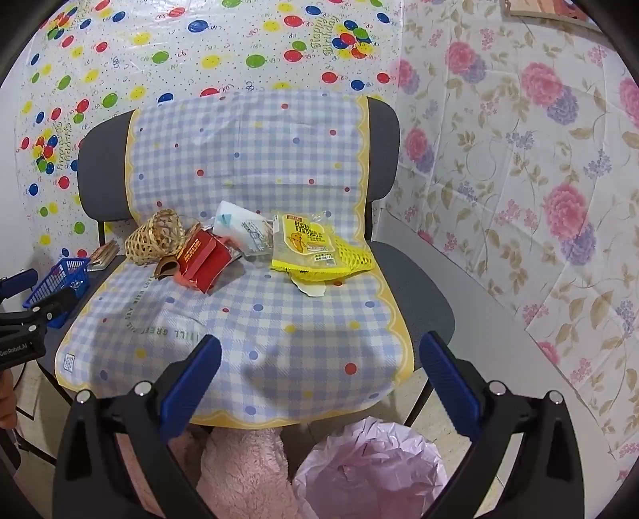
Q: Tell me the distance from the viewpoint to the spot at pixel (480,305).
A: 53.7 centimeters
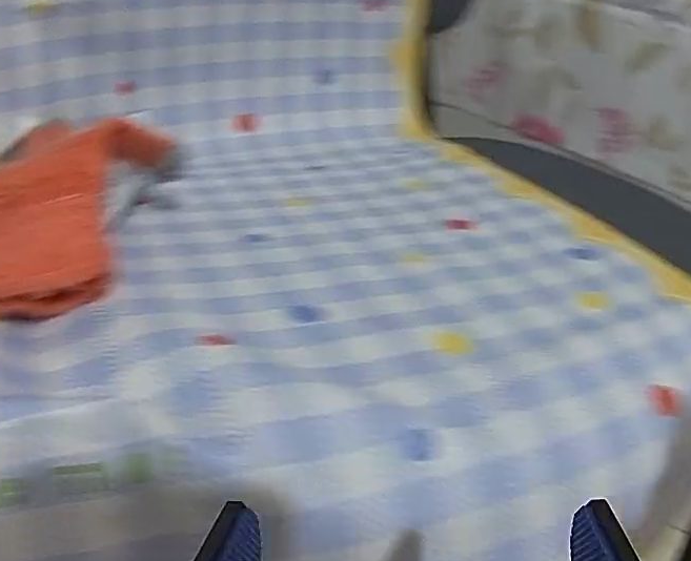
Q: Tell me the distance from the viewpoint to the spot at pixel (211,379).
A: 21.7 centimeters
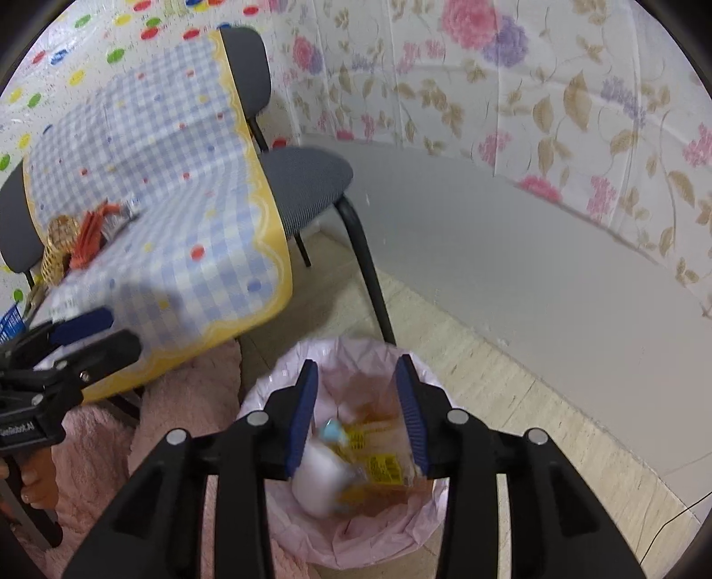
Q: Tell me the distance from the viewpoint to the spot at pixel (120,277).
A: 22.1 centimeters
